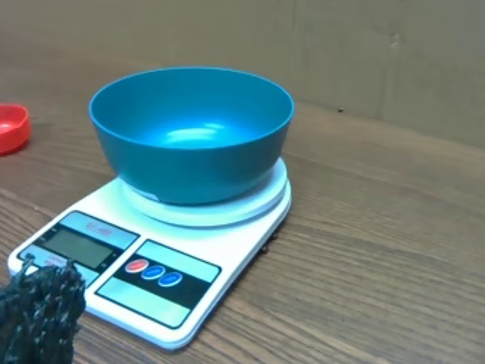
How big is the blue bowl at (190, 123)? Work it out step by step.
Real span ≈ 13.8 cm
Edge pixels: (98, 135), (285, 135)
Apparent span = 285 - 98 = 187 px
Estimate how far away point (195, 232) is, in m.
0.362
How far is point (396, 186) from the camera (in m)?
0.500
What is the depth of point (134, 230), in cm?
35.9
